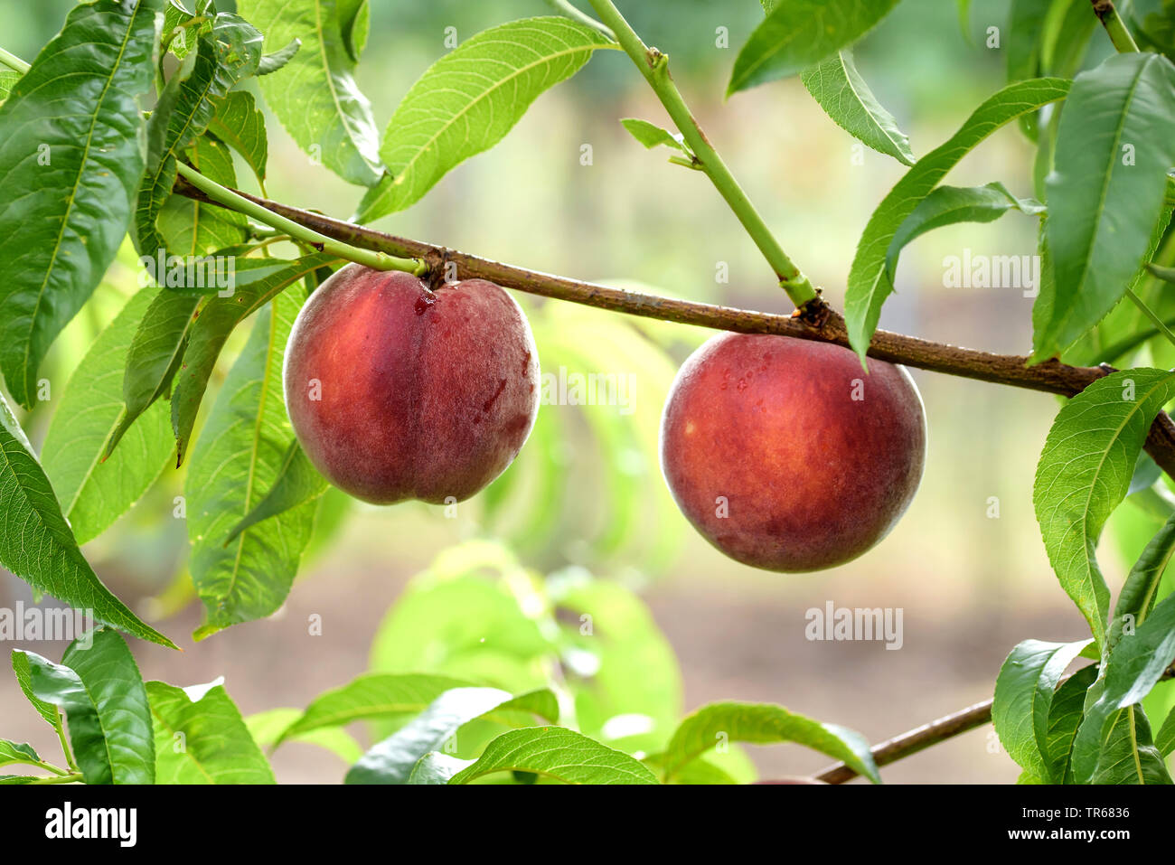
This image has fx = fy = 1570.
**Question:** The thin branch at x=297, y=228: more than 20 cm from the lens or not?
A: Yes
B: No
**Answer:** A: Yes

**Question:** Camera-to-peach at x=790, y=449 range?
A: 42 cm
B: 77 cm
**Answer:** A: 42 cm

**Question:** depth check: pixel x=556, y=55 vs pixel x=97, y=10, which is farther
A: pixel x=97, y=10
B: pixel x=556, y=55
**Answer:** B: pixel x=556, y=55

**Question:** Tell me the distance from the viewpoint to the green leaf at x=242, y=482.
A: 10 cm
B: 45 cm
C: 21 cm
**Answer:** B: 45 cm

